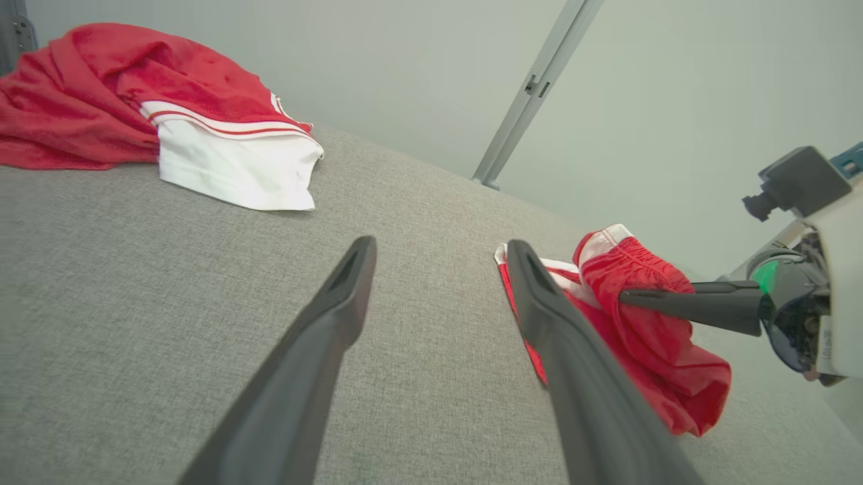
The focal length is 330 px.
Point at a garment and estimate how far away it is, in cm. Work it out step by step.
Location: (678, 374)
Endpoints: (586, 235), (721, 410)
Size in the image = √((721 − 586)² + (410 − 235)²) = 221 px
Physical size ≈ 15.8 cm
Distance = focal length × physical size ÷ size in the image = 330 × 15.8 ÷ 221 = 23.6 cm
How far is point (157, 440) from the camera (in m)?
0.135
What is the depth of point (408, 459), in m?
0.167
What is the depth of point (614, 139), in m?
0.765
